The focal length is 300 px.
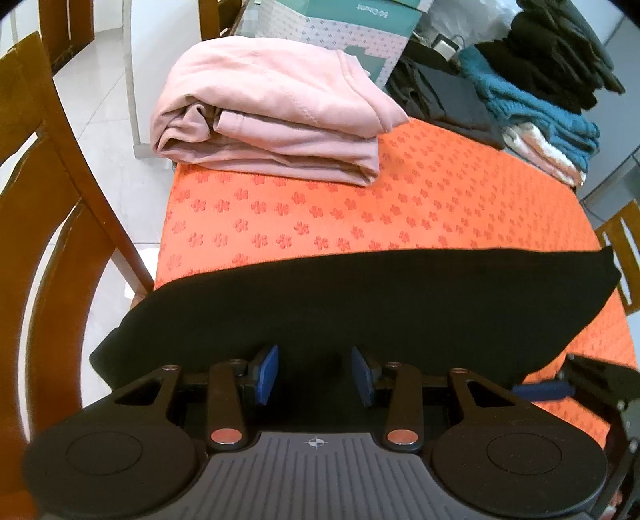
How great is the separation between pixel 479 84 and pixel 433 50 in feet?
0.412

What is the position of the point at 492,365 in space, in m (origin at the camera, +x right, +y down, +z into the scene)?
(0.141, 0.069, 0.201)

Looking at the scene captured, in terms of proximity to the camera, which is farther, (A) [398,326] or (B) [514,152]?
(B) [514,152]

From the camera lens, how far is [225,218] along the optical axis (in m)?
0.207

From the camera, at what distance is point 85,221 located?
0.951 feet

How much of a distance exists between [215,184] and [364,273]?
0.132 metres

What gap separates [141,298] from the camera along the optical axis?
49.4cm

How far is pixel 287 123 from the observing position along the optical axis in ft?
0.677

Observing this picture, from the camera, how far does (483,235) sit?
29.0cm

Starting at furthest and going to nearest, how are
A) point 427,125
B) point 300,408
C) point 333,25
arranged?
point 427,125 > point 333,25 > point 300,408

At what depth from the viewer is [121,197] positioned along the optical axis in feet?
3.351

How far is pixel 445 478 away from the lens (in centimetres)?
4.6

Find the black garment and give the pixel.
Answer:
(360, 304)

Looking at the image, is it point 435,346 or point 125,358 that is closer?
point 125,358

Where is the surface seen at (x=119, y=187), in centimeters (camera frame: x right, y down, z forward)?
(-83.8, -39.2, 103.8)

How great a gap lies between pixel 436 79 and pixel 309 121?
336 mm

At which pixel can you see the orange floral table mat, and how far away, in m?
(399,216), 0.260 m

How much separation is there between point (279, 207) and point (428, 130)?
0.911ft

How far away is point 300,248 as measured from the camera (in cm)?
21.4
